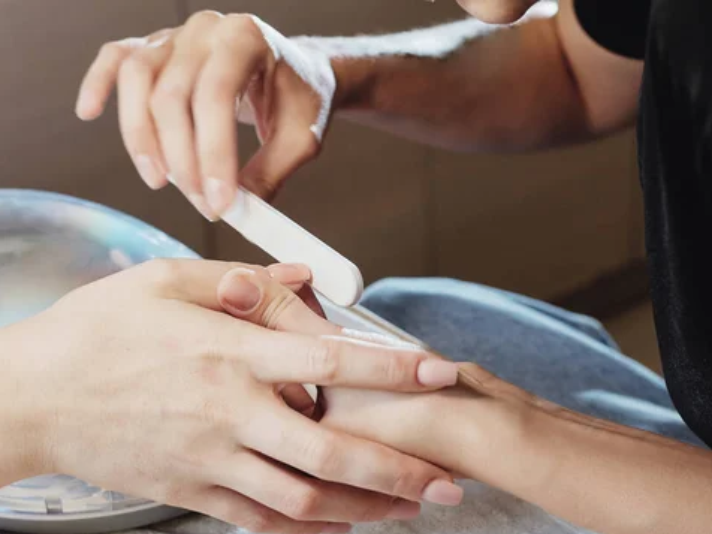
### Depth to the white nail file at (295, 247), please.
0.617m

